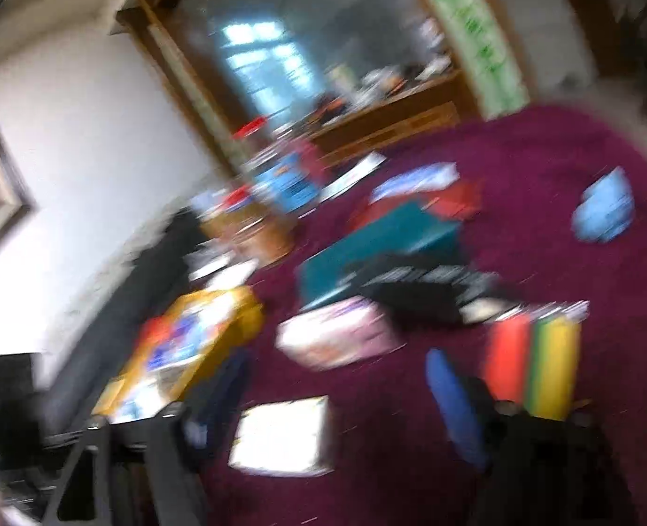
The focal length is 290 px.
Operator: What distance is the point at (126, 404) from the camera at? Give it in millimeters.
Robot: 348 millimeters
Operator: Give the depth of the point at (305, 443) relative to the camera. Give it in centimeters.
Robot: 16.5 centimeters
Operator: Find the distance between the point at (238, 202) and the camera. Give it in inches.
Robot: 18.3 inches
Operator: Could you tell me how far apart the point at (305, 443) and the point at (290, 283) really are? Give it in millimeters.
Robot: 269 millimeters
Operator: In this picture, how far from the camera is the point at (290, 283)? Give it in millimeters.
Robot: 416 millimeters
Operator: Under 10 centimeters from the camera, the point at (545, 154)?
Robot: nope
